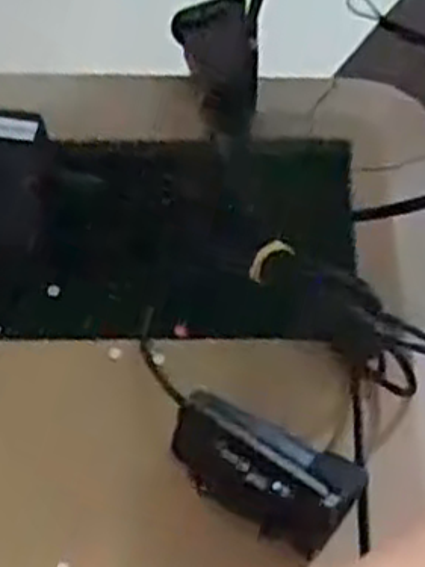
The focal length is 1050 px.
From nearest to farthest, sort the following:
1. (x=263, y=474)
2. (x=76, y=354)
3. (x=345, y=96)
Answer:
(x=263, y=474) < (x=76, y=354) < (x=345, y=96)

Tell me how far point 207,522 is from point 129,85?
0.23m

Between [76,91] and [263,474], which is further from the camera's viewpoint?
[76,91]

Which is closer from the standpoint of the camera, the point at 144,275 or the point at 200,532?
the point at 200,532

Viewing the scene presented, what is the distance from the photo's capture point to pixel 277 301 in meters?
0.47

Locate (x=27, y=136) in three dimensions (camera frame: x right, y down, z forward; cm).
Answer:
(-8.4, -6.7, 48.3)

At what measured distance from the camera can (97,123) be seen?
54.2cm

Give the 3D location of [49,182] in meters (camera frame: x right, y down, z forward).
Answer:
(-0.074, -0.046, 0.479)

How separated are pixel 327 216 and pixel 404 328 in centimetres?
6.1

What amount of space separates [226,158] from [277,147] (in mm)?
28

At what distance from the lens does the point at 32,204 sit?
1.569 ft

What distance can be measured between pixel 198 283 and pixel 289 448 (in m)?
0.10

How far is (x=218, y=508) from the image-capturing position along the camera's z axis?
1.360 ft

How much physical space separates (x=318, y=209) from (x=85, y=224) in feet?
0.34

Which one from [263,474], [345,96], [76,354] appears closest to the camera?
[263,474]

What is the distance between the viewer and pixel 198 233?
18.45 inches

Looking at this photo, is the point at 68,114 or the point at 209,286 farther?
the point at 68,114

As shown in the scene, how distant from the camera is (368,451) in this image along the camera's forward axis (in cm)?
42.4

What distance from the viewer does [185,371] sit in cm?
45.9

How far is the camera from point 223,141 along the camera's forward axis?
0.49m

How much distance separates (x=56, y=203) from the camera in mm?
479

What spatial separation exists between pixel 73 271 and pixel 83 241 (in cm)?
1.5

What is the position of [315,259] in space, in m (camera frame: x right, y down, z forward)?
(0.045, -0.011, 0.464)
